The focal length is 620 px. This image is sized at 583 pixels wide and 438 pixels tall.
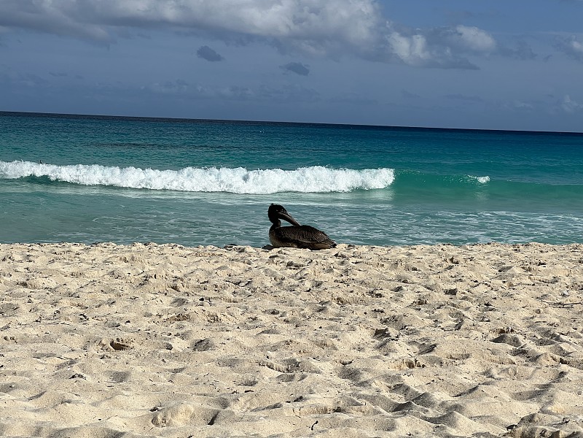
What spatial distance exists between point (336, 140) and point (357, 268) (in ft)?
151

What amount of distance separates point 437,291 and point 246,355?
107 inches

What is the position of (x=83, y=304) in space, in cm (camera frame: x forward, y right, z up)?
(544, -184, -75)

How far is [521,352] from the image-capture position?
4438mm

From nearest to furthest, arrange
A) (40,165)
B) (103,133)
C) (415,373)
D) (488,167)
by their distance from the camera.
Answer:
(415,373), (40,165), (488,167), (103,133)

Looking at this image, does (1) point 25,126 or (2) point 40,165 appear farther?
(1) point 25,126

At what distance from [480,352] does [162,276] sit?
3.45 m

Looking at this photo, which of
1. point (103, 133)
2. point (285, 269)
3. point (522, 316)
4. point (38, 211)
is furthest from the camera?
point (103, 133)

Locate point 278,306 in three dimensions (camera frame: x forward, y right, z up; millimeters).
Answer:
(5625, -123, -795)

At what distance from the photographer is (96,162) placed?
26047 millimetres

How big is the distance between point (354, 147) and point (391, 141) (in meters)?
11.7

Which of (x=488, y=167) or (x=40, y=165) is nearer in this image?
(x=40, y=165)

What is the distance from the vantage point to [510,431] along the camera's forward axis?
10.1 ft

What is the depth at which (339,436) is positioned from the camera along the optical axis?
296 centimetres

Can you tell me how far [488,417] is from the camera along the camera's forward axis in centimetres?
324

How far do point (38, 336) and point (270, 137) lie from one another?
4773cm

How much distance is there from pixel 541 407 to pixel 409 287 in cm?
302

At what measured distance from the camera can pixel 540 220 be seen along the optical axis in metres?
14.2

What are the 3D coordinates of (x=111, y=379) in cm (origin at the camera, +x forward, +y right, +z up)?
(368, -107, -96)

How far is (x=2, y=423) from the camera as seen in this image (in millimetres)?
2842

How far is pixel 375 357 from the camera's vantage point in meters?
4.27

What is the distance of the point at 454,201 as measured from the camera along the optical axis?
58.6 ft

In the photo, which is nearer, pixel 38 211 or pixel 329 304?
pixel 329 304
